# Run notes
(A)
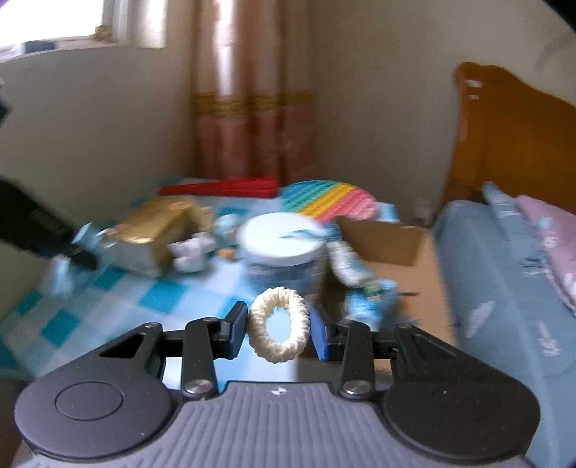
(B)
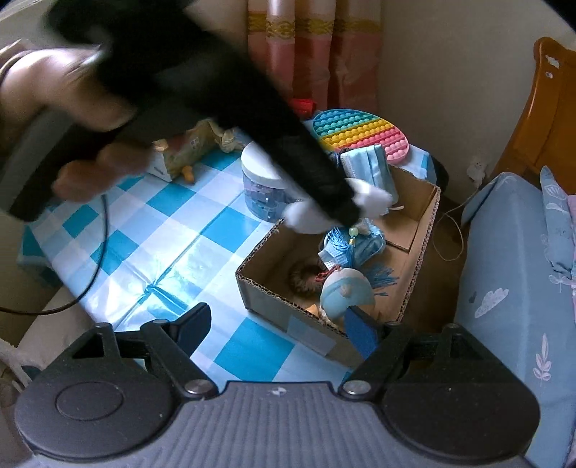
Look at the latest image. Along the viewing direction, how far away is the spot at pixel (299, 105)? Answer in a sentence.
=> The depth of the spot at pixel (299, 105) is 20.1in.
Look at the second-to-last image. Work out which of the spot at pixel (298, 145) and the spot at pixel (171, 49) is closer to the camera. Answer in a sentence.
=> Of the spot at pixel (298, 145) and the spot at pixel (171, 49), the camera is closer to the spot at pixel (171, 49).
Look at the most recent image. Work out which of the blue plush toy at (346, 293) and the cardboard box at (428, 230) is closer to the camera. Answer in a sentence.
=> From the camera's viewpoint, the closer of the blue plush toy at (346, 293) and the cardboard box at (428, 230) is the blue plush toy.
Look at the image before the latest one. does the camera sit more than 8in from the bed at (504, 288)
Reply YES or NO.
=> YES
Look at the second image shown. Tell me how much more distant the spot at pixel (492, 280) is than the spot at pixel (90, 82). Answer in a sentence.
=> Depth-wise, the spot at pixel (492, 280) exceeds the spot at pixel (90, 82) by 19.8in.
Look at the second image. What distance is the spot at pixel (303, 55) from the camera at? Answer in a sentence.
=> The z-distance from the camera to the spot at pixel (303, 55) is 23.3in.
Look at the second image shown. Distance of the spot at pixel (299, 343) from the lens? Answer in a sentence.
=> Along the camera's viewing axis, the spot at pixel (299, 343) is 9.7in out.
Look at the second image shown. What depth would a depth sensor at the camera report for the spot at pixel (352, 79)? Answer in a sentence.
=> The camera sees the spot at pixel (352, 79) at a depth of 31.5in.
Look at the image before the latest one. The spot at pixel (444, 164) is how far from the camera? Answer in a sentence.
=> The depth of the spot at pixel (444, 164) is 41.1in.
